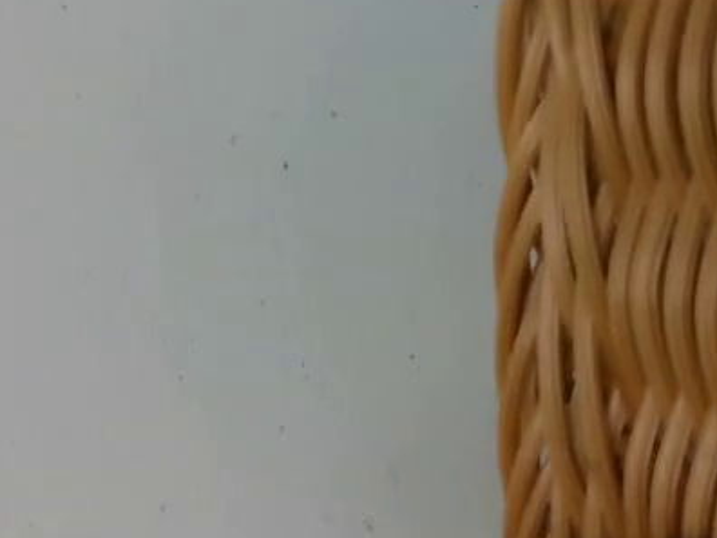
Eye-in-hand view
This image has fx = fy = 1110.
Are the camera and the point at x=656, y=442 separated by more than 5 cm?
yep

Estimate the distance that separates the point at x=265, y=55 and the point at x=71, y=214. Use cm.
roughly 5.1 cm

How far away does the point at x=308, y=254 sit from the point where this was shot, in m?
roughly 0.229 m

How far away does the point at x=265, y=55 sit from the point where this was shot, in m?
roughly 0.225 m

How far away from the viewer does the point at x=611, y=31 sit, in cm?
roughly 13.3 cm

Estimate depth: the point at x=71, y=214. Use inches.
roughly 8.1 in

